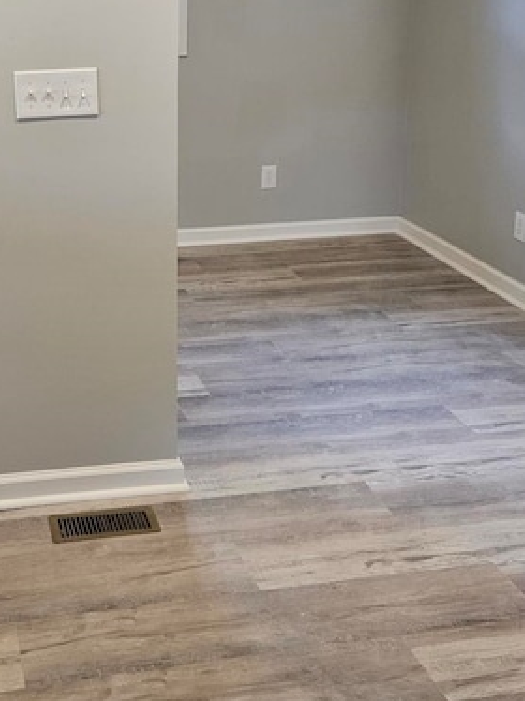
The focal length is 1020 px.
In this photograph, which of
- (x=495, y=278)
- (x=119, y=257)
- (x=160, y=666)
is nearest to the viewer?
(x=160, y=666)

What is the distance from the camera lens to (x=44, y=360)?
2.79 metres

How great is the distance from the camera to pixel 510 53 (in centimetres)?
450

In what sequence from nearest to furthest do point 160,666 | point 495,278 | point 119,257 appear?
point 160,666
point 119,257
point 495,278

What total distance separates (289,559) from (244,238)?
2.84m

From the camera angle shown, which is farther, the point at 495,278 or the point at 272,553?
the point at 495,278

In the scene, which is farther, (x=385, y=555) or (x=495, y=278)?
(x=495, y=278)

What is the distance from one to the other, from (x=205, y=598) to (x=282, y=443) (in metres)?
0.88

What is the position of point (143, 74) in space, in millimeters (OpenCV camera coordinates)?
(-309, -725, 2593)

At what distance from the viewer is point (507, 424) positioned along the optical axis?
360cm

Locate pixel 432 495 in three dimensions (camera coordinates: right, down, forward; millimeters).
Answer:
(481, 409, 3120)

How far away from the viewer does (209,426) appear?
346 centimetres

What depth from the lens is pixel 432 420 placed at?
3.59 metres

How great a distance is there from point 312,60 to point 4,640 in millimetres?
3578

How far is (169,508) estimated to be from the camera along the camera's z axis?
9.71 ft

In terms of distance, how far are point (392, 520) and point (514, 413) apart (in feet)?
2.93

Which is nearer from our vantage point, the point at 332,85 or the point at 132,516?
the point at 132,516

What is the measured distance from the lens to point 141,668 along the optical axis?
2.33 meters

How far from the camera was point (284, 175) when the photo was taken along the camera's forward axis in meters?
5.32

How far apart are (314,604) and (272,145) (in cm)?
311

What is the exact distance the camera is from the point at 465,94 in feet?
16.0

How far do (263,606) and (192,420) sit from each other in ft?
3.32

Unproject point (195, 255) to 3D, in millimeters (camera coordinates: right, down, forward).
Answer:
(-339, -482, 5165)
